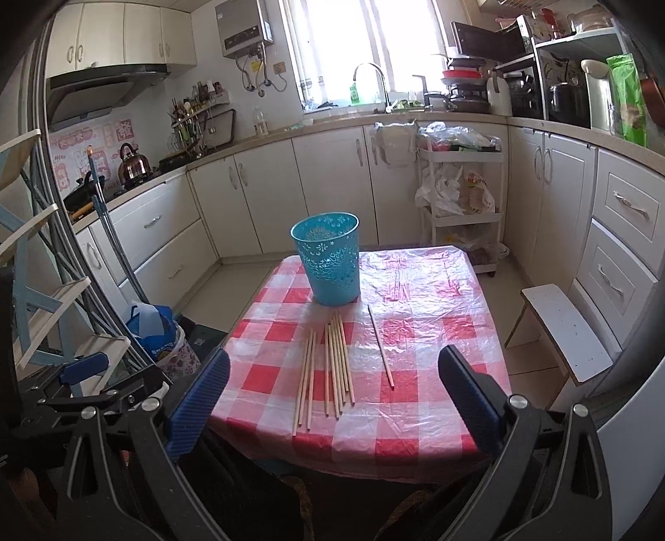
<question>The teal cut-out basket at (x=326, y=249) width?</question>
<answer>10.7 cm.</answer>
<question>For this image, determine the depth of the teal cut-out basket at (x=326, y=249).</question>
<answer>43.7 cm.</answer>
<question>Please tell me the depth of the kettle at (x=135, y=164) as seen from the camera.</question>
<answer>114.2 cm.</answer>
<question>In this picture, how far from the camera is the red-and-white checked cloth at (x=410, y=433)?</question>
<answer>27.3 cm.</answer>
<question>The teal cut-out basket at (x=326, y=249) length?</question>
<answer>19.5 cm.</answer>
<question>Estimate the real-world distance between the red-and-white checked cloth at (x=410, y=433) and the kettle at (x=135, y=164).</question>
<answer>187.2 cm.</answer>
